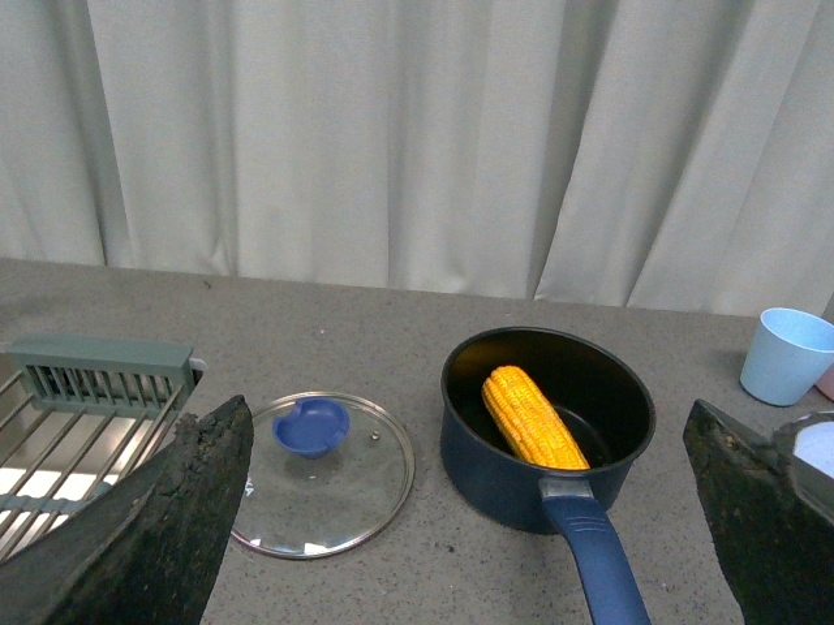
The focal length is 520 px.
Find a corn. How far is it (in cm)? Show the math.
Pixel: (531, 426)
Edge pixels: (507, 441), (555, 409)
Apparent size = sqrt((555 - 507)^2 + (441 - 409)^2) = 58 px
Actual size: about 4.8 cm
Distance = focal length * actual size / apparent size = 520 * 4.8 / 58 = 43.0 cm
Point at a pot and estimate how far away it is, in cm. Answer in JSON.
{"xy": [603, 404], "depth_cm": 46.9}
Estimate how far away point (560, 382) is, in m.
0.498
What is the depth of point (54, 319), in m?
0.612
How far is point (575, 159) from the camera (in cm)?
60.4
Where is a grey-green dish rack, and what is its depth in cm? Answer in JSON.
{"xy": [91, 404], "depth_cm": 58.6}
